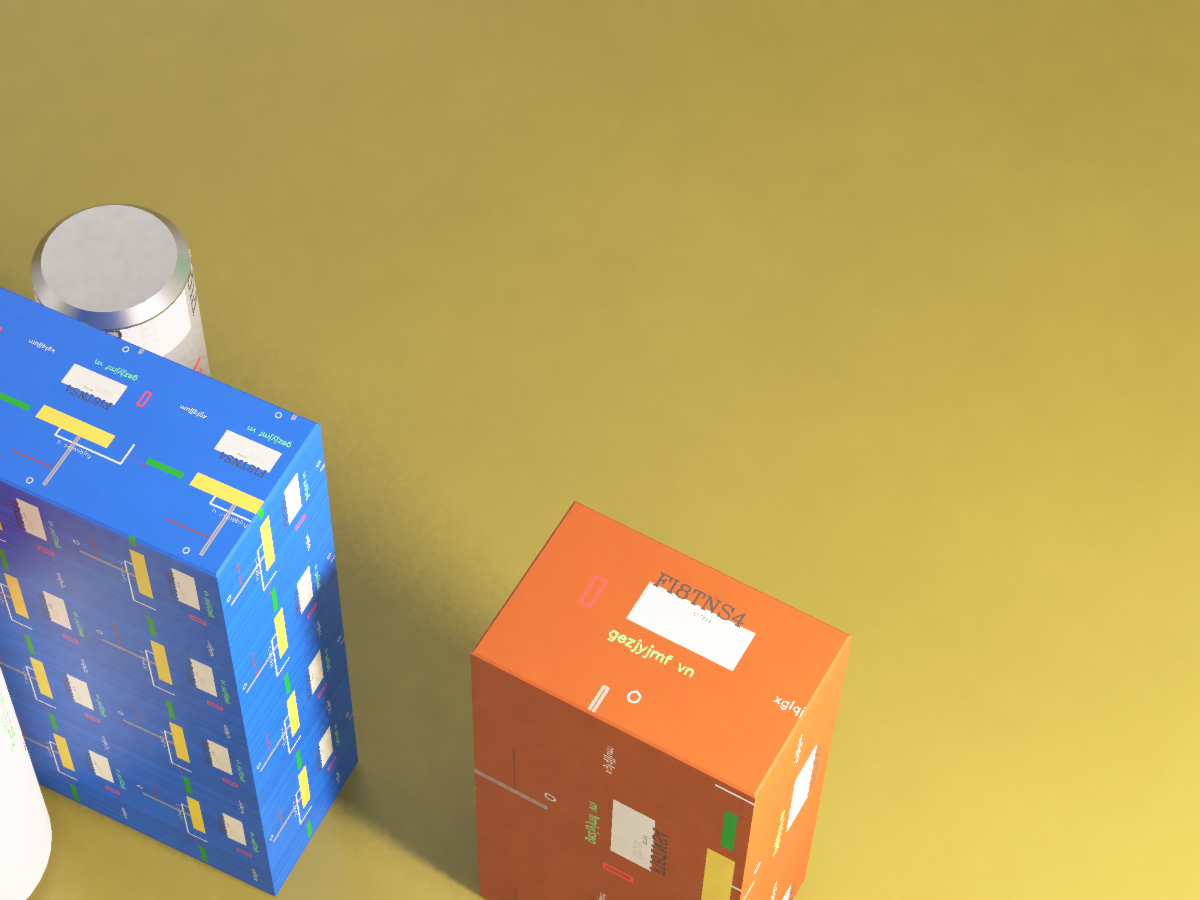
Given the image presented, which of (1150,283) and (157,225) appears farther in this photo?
(1150,283)

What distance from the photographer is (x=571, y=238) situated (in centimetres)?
109.3

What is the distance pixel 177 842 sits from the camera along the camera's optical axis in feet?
3.068

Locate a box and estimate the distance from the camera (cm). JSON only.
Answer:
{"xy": [647, 727], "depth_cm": 78.3}

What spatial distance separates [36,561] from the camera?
2.647ft

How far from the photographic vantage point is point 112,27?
1150mm

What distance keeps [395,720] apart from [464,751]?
2.7cm

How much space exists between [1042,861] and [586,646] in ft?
0.760

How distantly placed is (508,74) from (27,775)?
38.9 centimetres

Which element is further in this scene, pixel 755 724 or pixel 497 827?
pixel 497 827

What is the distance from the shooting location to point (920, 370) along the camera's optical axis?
106.1 cm

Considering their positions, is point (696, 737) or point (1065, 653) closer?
point (696, 737)

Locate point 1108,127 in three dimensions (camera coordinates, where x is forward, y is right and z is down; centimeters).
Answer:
(113.1, 20.9, -13.2)

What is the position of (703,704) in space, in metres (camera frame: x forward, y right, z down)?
(0.787, 0.030, 0.073)

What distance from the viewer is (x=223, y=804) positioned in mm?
888

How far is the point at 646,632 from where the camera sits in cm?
80.0

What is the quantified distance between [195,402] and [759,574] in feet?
0.936

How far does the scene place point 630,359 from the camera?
1.061m
